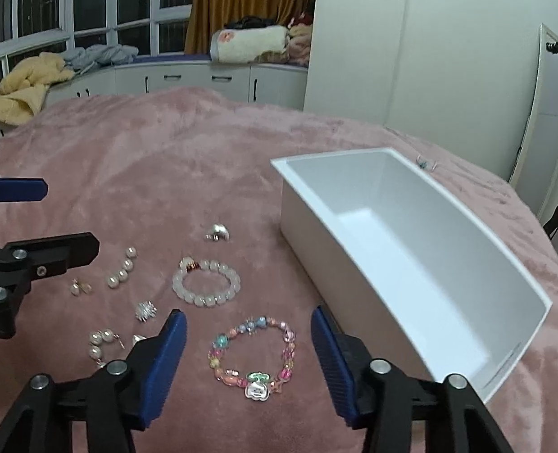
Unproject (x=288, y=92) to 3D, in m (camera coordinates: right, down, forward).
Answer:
(0.069, -0.769, 1.465)

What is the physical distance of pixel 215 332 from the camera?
228mm

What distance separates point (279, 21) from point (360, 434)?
81.03 inches

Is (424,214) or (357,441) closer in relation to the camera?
(357,441)

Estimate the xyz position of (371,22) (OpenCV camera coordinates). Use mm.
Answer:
(418, -871, 897)

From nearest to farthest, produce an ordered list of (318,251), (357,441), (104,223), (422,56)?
(357,441)
(318,251)
(104,223)
(422,56)

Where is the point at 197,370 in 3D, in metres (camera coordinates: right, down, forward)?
(-0.064, 0.118, 0.197)

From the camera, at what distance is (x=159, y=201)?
0.336 meters

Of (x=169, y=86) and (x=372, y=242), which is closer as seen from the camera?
(x=372, y=242)

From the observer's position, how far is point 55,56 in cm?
108.1

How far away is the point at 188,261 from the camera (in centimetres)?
28.5

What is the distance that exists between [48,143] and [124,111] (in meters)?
0.254

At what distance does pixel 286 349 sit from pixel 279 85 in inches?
60.42

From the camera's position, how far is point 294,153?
1.669ft

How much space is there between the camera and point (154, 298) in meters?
0.242

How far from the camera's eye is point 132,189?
341 mm

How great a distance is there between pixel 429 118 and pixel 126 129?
127.2cm

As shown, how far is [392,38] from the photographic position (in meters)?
0.921

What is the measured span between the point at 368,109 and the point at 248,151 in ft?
2.990

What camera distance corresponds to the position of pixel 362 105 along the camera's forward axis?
3.772 ft

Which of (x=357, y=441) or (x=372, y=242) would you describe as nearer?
(x=357, y=441)

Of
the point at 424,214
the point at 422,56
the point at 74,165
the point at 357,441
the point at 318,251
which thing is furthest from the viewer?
the point at 422,56

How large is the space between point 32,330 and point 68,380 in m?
0.067
